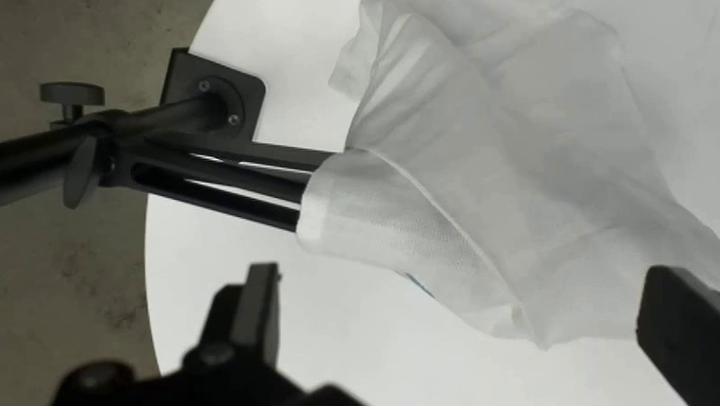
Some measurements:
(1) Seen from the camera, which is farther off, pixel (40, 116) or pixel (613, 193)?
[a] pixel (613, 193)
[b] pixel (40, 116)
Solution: [b]
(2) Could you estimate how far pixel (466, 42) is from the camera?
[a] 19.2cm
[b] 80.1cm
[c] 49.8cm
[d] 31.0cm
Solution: [c]
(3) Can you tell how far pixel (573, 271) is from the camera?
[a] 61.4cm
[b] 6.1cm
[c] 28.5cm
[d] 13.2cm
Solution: [c]
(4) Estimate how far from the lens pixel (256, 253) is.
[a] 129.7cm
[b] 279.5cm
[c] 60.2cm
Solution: [c]
